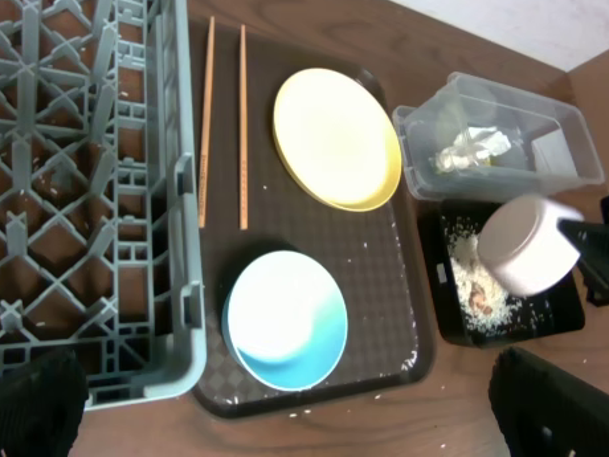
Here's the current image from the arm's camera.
Query: For the light blue bowl near (283, 309) to end up at the grey dish rack near (7, 121), does it shift right or left?
(A) right
(B) left
Result: B
Query: Measured from the grey dish rack near (7, 121), is the light blue bowl near (283, 309) up or down in the camera frame?
(A) up
(B) down
Result: B
